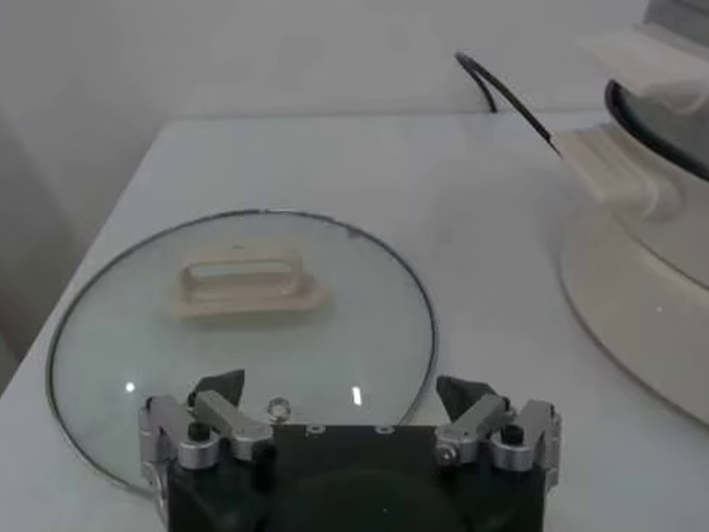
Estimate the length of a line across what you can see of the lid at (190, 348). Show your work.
Real size ≈ 27.9 cm
Edge pixels: (48, 385), (423, 289)
Size in pixels = √((423 − 48)² + (385 − 289)²) = 387 px
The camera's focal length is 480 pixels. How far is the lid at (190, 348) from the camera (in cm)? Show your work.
Distance from the camera = focal length × real size / size in pixels = 480 × 27.9 / 387 = 34.6 cm
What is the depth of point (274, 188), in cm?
50.2
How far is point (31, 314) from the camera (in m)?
0.87
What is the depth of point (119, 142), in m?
0.66
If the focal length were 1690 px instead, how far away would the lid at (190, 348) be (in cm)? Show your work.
Distance from the camera = focal length × real size / size in pixels = 1690 × 27.9 / 387 = 121.8 cm
